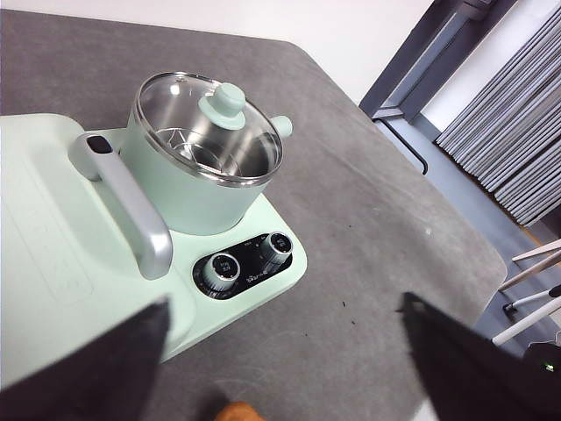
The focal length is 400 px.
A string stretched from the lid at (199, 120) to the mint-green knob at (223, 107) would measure 4.5 cm.
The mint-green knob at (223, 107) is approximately 4.2 cm in width.
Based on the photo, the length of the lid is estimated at 15.4 cm.
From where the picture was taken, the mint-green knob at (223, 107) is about 38.0 cm away.
